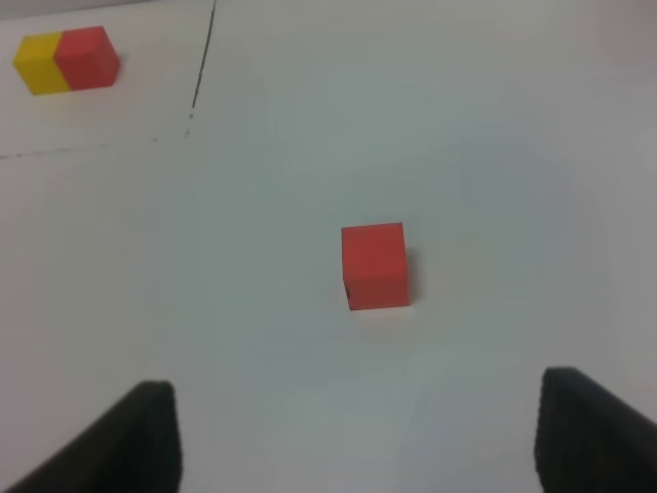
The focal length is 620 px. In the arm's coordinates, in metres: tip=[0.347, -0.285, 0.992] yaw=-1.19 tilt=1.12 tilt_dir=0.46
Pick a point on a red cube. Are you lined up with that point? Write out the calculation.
Red cube: pixel (376, 266)
Going straight down, the gripper lands: below the picture
Offset right in the picture ~ 0.005 m
Offset up in the picture ~ 0.176 m
Picture right, in the arm's axes = (cos(yaw), sin(yaw)) = (cos(-1.19), sin(-1.19)) = (0.372, -0.928)
Picture up, in the arm's axes = (-sin(yaw), cos(yaw)) = (0.928, 0.372)
Move = offset right * picture right + offset up * picture up = 0.005 * (0.372, -0.928) + 0.176 * (0.928, 0.372) = (0.165, 0.061) m
Goal = tip + move = (0.347, -0.285) + (0.165, 0.061) = (0.512, -0.224) m
Distance to move = sqrt(0.165**2 + 0.061**2) = 0.176 m
Lined up (within 0.02 m)? 0.176 >= 0.02, so no
